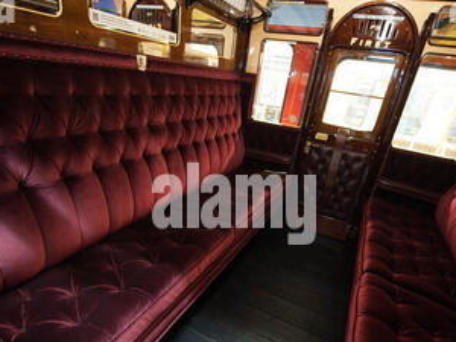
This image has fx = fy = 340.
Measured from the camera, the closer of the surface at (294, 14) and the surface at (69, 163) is the surface at (69, 163).
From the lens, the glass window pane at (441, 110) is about nine feet away.
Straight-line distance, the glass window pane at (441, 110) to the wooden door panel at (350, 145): three feet.
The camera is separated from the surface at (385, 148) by nine feet.
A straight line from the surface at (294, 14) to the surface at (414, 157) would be five feet long.
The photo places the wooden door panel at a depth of ten feet.
